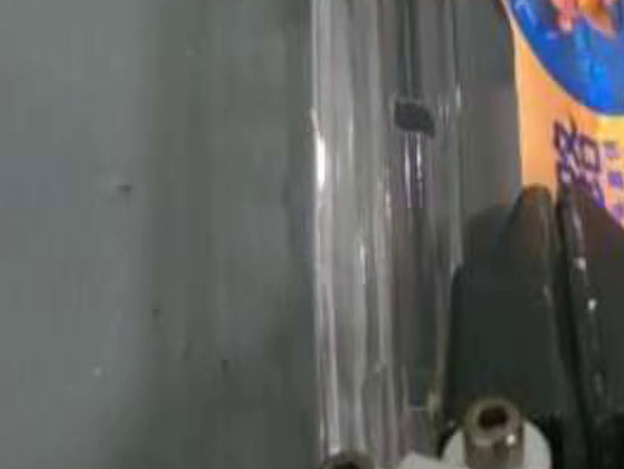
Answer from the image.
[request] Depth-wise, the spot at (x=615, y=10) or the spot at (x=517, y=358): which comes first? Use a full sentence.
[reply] When the spot at (x=615, y=10) and the spot at (x=517, y=358) are compared by distance to the camera, the closer is the spot at (x=517, y=358).
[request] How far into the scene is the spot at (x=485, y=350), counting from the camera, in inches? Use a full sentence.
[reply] From the lens, the spot at (x=485, y=350) is about 4.3 inches away.
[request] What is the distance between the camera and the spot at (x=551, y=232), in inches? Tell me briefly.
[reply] The spot at (x=551, y=232) is at a depth of 4.9 inches.
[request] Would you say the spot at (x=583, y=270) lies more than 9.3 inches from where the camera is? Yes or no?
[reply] No
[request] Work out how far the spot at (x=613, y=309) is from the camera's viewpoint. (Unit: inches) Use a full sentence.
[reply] From where the picture was taken, the spot at (x=613, y=309) is about 4.2 inches away.
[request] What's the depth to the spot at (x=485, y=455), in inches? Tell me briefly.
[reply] The spot at (x=485, y=455) sits 3.6 inches from the camera.
